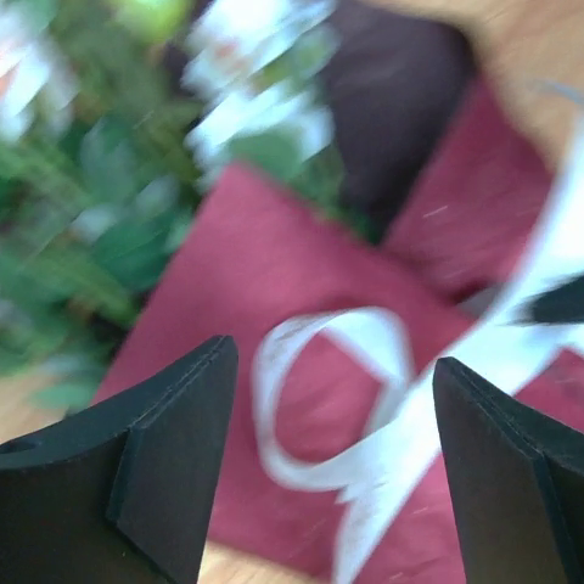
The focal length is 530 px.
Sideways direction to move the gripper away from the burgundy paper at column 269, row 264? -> right
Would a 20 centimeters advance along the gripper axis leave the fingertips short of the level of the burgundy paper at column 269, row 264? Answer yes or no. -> no
